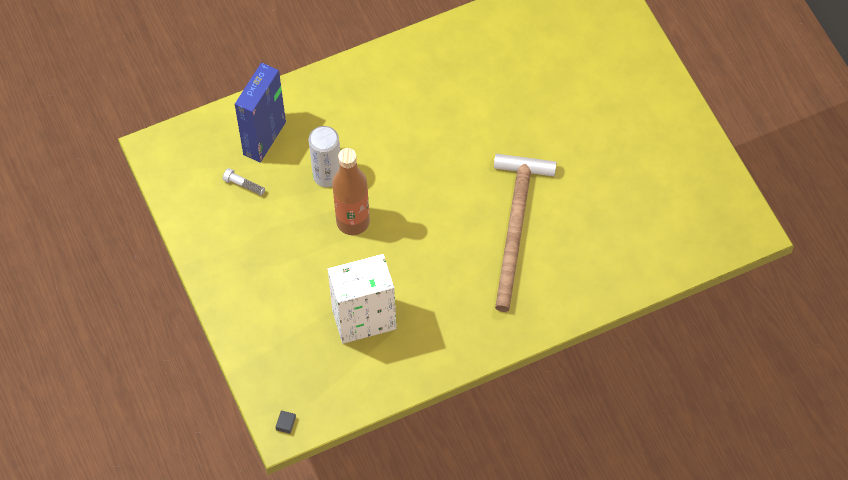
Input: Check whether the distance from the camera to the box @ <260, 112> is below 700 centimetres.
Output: yes
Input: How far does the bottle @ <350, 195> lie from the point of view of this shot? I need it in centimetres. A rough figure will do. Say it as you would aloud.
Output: three hundred sixty-six centimetres
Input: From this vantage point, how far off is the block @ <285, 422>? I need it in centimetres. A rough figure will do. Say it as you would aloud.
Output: three hundred sixty-one centimetres
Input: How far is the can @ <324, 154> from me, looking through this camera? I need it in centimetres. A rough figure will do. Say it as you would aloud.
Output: three hundred seventy-three centimetres
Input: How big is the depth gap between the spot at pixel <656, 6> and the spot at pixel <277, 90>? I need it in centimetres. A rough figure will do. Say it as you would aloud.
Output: one hundred thirty centimetres
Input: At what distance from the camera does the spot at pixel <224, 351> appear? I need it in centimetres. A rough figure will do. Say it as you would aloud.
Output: three hundred sixty-nine centimetres
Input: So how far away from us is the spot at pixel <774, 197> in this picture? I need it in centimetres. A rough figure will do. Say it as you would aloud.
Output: four hundred eighty-four centimetres
